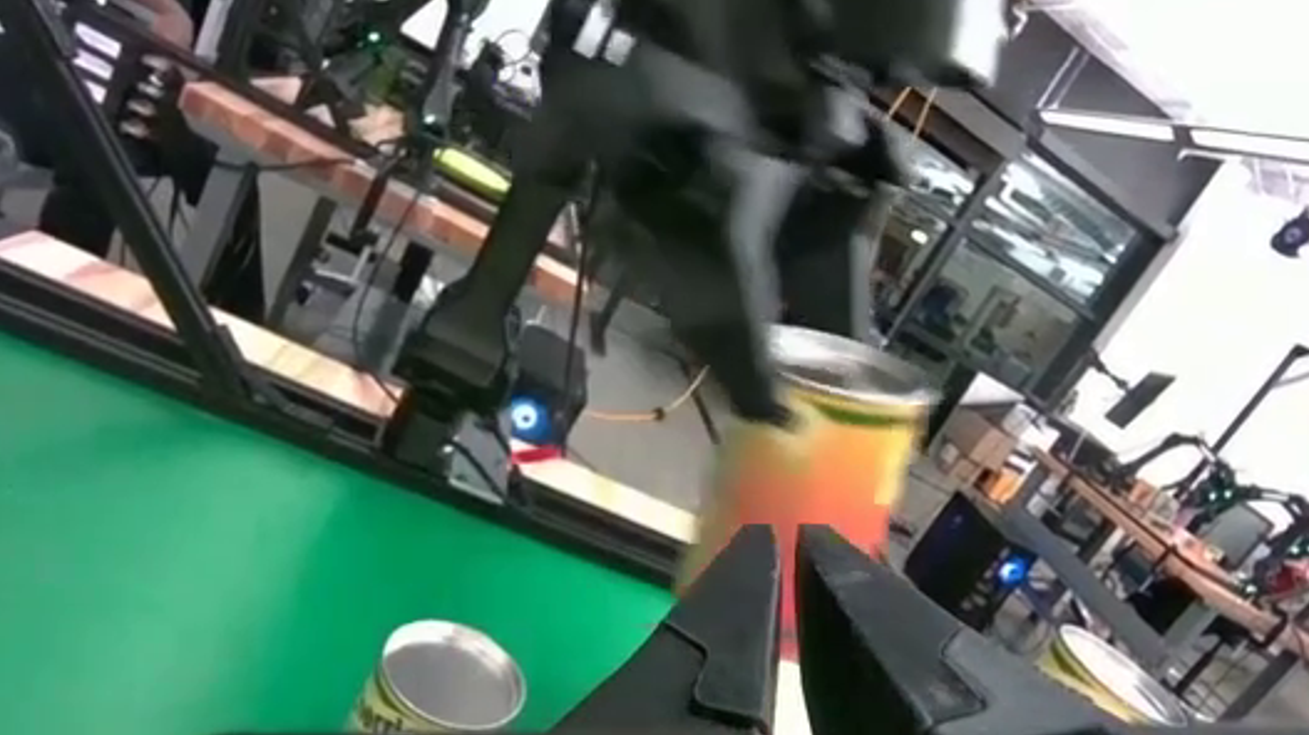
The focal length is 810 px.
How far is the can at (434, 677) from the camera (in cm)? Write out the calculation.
True size: about 7.4 cm
Endpoints: (368, 677), (522, 677)
Size in the image = 522 - 368 = 154 px
Depth = focal length * true size / size in the image = 810 * 7.4 / 154 = 38.9 cm
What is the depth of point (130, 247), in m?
0.564
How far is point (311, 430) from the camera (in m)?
0.646
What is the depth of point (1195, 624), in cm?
291.8
